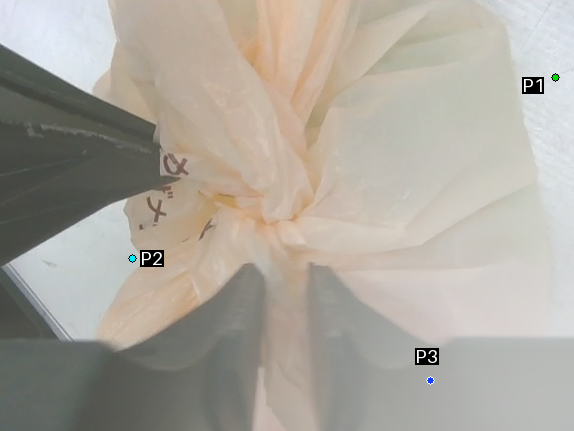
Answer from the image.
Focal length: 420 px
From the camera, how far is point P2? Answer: 323 millimetres
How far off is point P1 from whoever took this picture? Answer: 198 millimetres
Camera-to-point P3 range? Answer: 39 millimetres
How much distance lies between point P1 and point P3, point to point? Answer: 212 millimetres
